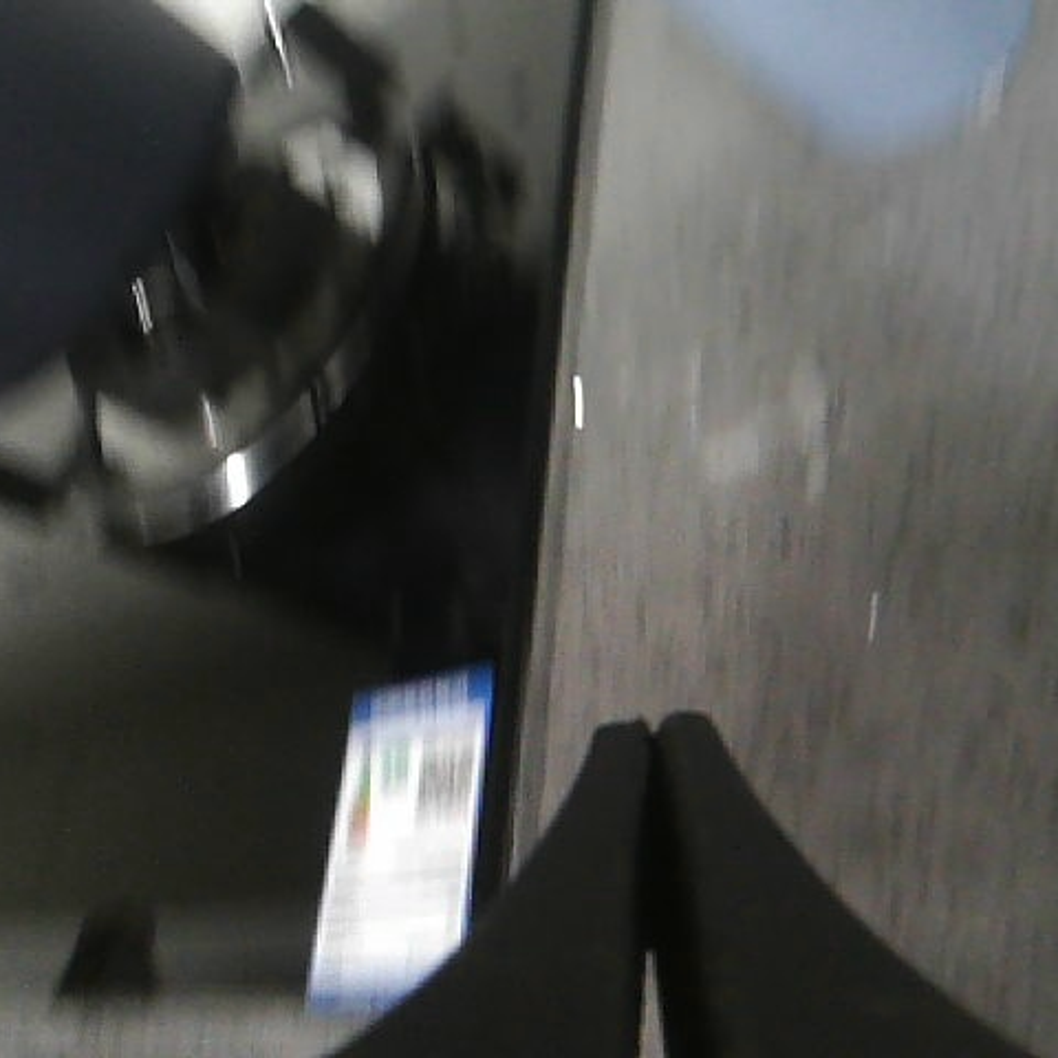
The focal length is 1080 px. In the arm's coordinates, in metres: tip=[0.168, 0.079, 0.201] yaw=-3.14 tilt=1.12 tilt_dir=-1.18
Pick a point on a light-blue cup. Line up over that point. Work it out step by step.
Light-blue cup: pixel (884, 76)
Going straight down, the gripper lands at: (953, 926)
Offset right in the image: about 0.029 m, ignoring height (the point only appears left of the landing spot because of the viewpoint)
Offset up in the image: about 0.155 m
Image right, in the arm's axes = (cos(yaw), sin(yaw)) = (cos(-3.14), sin(-3.14)) = (-1.000, -0.002)
Image up, in the arm's axes = (-sin(yaw), cos(yaw)) = (0.002, -1.000)
Move = offset right * image right + offset up * image up = 0.029 * (-1.000, -0.002) + 0.155 * (0.002, -1.000) = (-0.029, -0.155) m
Target = tip + move = (0.168, 0.079) + (-0.029, -0.155) = (0.139, -0.076) m
Distance to move = sqrt((-0.029)^2 + (-0.155)^2) = 0.158 m
Lined up to begin with (within 0.02 m)? 0.158 >= 0.02, so no
